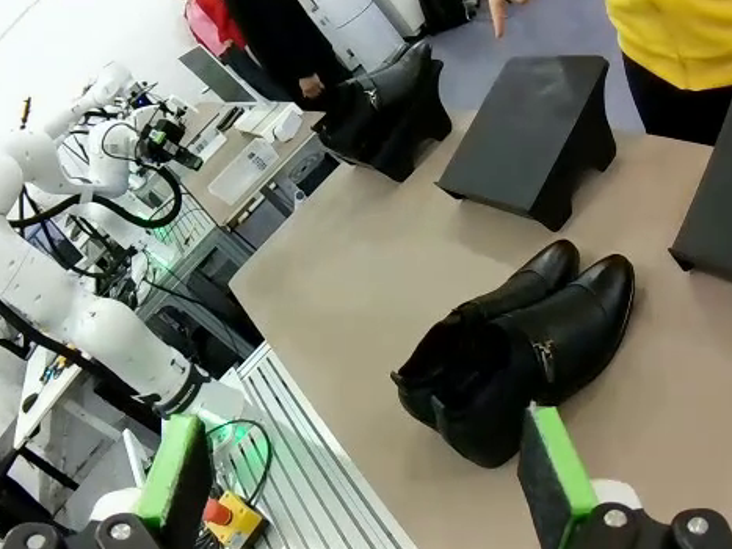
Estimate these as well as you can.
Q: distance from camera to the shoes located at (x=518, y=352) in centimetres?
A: 51.7
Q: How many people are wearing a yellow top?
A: Just one
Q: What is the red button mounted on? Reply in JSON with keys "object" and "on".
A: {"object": "red button", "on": "yellow box"}
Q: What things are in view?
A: There are black shoes, black slanted stands, a tan table, white robot arms, a yellow box with a red button, people, and a desk in the background.
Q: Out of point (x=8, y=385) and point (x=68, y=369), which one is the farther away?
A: point (x=8, y=385)
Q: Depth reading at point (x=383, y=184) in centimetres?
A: 109.8
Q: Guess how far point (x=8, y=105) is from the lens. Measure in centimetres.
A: 409.8
